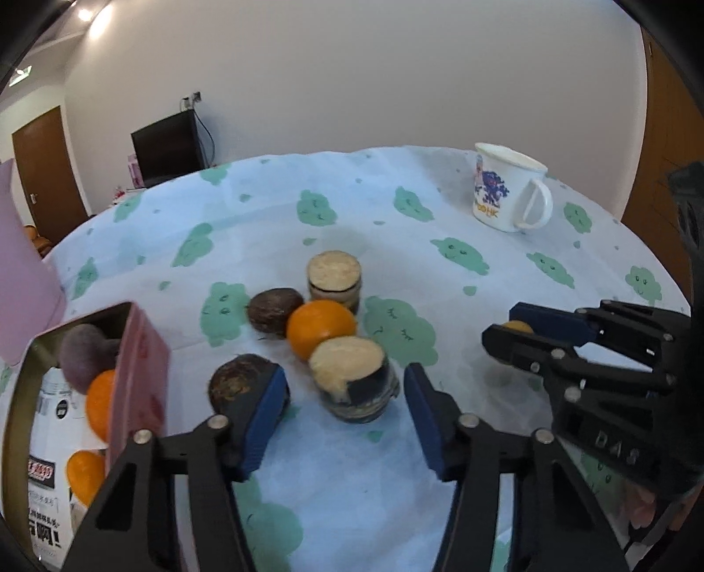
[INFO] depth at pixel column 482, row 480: 5.0 centimetres
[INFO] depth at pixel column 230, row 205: 28.6 centimetres
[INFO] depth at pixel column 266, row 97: 107.1 centimetres
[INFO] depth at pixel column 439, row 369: 15.5 centimetres
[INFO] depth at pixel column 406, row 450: 12.1 centimetres
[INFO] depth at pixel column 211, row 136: 130.0 centimetres
